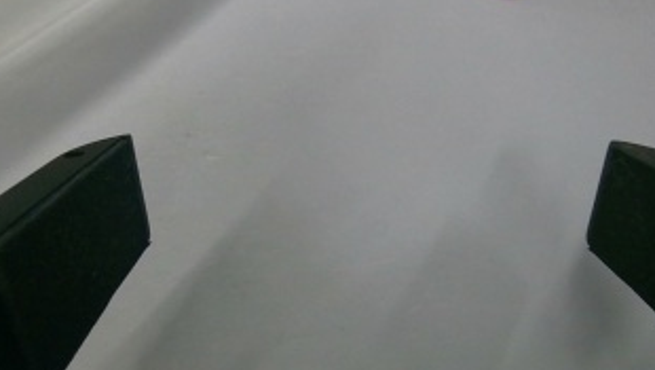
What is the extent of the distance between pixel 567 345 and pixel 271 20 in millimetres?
127

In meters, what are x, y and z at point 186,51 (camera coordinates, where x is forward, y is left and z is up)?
(0.149, 0.046, 0.044)

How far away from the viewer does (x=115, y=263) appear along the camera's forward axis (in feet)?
0.27

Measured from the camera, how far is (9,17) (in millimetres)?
153

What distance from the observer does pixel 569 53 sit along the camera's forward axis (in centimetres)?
13.9

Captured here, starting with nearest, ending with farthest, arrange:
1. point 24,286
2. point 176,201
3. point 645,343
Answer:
point 24,286 → point 645,343 → point 176,201

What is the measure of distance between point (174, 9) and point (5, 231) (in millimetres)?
118

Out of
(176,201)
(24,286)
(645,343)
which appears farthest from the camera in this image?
(176,201)

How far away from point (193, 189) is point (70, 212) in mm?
58

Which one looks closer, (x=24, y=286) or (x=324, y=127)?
(x=24, y=286)

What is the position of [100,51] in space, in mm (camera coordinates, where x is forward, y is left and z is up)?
(151, 75, 44)

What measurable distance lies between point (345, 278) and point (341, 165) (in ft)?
0.10

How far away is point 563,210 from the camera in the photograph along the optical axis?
0.389 ft

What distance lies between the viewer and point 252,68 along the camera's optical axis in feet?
0.47

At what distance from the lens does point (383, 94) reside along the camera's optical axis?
137mm

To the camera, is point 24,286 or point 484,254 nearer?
point 24,286

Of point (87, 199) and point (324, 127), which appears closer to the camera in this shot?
point (87, 199)

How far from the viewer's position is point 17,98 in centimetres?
14.6

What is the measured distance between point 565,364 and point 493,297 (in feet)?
0.07

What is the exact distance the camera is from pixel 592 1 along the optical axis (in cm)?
14.7

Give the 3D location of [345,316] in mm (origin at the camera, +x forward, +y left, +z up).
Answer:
(112, -4, -31)

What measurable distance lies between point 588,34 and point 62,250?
0.502ft

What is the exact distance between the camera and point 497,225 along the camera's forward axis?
11.8 cm
